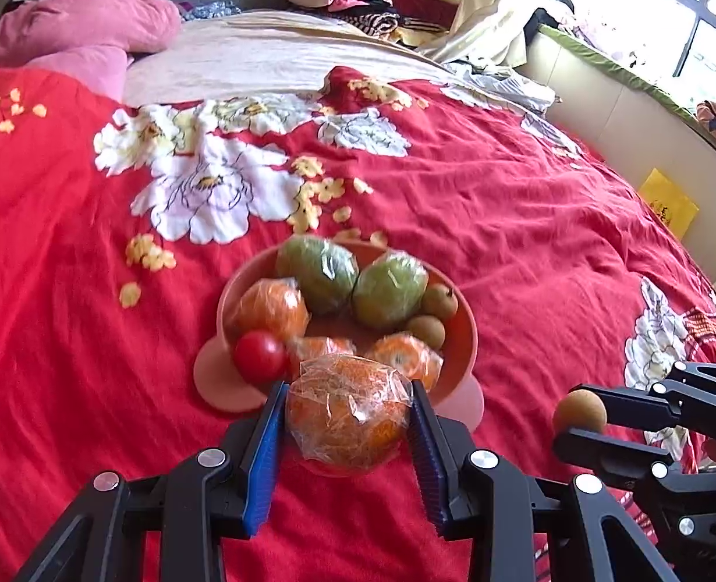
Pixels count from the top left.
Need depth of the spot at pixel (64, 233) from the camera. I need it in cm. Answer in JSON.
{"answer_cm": 22.5}
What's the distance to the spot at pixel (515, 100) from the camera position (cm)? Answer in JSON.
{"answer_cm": 123.2}
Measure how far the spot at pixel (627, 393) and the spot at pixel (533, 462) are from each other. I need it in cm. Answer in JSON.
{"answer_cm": 7.7}
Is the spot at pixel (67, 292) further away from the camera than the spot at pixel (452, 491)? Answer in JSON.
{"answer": true}
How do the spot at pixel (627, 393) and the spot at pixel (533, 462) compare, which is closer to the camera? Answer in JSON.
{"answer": "spot at pixel (627, 393)"}
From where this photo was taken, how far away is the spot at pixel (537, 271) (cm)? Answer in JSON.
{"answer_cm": 28.0}
